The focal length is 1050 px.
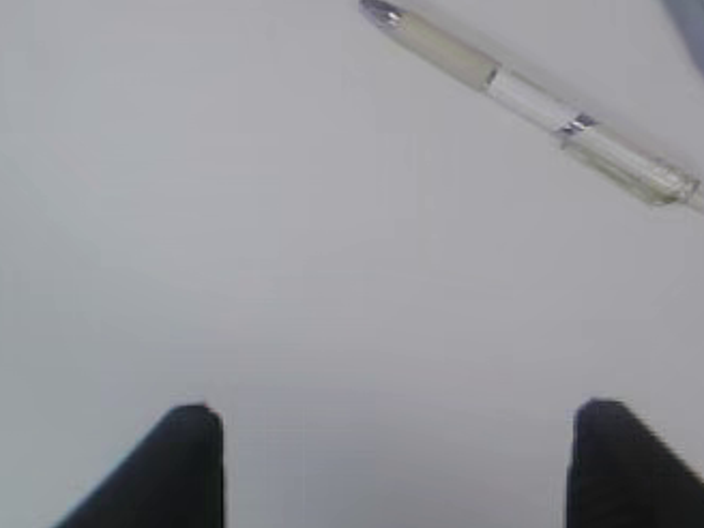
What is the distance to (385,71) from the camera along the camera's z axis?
0.376m

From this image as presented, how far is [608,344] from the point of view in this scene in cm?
37.9

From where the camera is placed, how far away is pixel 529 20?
0.380 metres

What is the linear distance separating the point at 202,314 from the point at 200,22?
0.103 m

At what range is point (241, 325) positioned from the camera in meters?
0.371

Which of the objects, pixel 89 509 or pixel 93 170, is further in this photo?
pixel 93 170

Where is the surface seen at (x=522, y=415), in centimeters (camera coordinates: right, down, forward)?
(6.0, 5.3, 37.7)

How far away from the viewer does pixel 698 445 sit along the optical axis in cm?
38.1

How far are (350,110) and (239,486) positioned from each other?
0.137m

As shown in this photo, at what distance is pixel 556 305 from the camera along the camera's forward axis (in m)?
0.378

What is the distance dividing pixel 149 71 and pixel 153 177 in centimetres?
3.7

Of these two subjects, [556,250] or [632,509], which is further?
[556,250]

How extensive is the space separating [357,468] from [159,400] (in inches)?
2.84

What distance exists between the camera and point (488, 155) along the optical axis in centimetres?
37.8

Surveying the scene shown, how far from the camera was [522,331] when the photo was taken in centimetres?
37.7

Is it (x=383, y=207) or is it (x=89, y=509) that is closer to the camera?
(x=89, y=509)

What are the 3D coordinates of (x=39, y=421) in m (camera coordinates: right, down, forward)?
(-0.106, 0.053, 0.366)

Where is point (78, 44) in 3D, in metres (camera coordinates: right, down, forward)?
(-0.096, -0.077, 0.370)

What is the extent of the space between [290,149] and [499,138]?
0.247 feet

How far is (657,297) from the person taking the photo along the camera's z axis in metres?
0.381

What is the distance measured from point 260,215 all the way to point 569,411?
13.0 cm
